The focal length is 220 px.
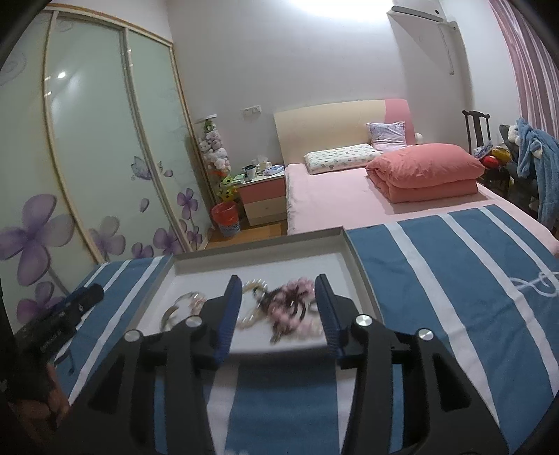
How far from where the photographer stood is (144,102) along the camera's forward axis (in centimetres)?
121.8

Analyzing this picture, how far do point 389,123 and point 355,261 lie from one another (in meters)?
2.13

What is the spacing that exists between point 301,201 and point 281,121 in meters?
1.06

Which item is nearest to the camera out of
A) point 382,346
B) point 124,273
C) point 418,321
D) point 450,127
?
point 382,346

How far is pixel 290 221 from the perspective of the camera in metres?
1.17

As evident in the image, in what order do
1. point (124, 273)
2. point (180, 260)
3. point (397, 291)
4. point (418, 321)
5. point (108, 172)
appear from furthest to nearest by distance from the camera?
point (108, 172)
point (124, 273)
point (180, 260)
point (397, 291)
point (418, 321)

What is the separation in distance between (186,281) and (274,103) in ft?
6.62

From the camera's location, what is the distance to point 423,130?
1843 millimetres

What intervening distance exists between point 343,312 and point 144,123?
5.703ft

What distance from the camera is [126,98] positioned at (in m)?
1.03

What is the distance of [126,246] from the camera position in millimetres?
1031

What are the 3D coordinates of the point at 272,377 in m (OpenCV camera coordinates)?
(-0.006, 0.151, 0.180)

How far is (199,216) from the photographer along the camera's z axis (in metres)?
1.99

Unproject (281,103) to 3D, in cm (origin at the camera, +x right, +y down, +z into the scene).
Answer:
(2.5, -123.1, 187.0)

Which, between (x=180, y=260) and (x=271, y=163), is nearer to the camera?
(x=180, y=260)

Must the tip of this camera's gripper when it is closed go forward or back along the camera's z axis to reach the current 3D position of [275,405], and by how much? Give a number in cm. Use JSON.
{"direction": "forward", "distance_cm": 2.2}

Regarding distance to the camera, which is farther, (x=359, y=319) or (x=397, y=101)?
(x=397, y=101)

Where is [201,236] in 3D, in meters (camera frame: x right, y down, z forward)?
(-0.734, 0.080, 1.955)

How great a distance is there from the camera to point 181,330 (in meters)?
0.07

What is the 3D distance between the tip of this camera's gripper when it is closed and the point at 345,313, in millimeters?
55

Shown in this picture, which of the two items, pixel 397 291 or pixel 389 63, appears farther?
pixel 389 63

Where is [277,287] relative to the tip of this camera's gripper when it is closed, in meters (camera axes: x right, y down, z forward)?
(-0.003, 0.047, 0.168)

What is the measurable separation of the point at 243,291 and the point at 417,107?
8.463ft

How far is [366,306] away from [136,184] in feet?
4.84

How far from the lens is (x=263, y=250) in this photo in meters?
0.36

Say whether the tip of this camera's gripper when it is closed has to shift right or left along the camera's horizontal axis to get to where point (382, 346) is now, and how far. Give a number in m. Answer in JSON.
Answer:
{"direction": "right", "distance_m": 0.034}

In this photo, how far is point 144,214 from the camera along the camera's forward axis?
4.062 feet
